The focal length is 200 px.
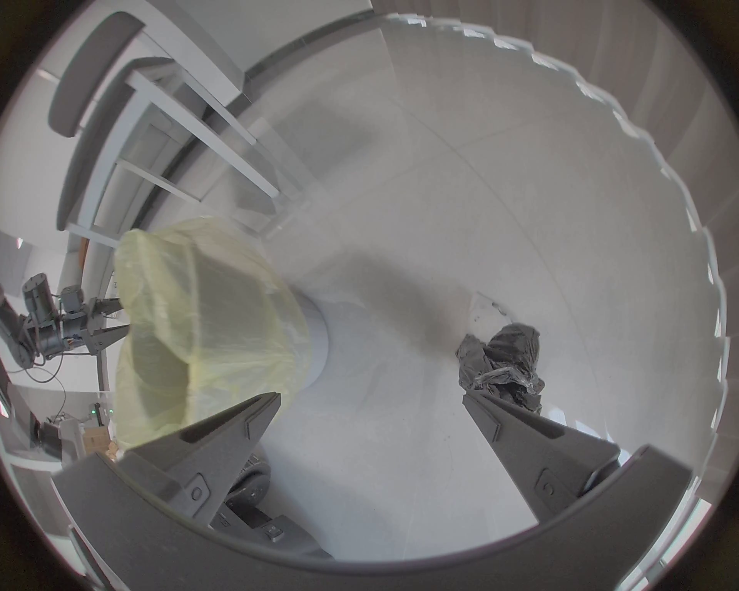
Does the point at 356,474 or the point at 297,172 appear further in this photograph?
the point at 297,172

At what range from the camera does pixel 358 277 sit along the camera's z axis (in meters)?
0.344

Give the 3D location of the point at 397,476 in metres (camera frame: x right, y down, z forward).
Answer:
(0.049, 0.303, 0.263)

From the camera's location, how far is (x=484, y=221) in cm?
29.2

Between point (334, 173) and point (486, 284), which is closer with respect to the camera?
point (486, 284)

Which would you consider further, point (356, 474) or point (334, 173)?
point (334, 173)

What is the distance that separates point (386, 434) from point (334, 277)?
28.4cm

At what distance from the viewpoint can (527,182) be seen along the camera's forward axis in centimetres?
27.5

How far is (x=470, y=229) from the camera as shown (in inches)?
11.72

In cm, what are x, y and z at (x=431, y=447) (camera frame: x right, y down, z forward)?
(9.9, 23.7, 26.0)

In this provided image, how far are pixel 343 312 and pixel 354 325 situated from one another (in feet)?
0.102

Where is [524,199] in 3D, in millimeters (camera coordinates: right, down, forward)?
(273, -170, 274)

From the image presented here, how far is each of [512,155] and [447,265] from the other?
28.1cm

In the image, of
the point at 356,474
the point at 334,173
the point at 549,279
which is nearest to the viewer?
the point at 549,279

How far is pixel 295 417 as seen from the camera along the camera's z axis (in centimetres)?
33.5

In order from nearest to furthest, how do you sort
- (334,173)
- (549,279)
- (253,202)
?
1. (549,279)
2. (334,173)
3. (253,202)

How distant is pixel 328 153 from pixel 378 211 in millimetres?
236

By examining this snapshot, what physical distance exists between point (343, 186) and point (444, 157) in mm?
215

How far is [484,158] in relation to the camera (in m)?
0.305

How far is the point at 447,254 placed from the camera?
0.304 metres

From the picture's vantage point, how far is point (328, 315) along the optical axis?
1.149 ft

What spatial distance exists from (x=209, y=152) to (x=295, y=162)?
804mm

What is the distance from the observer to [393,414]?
11.32 inches
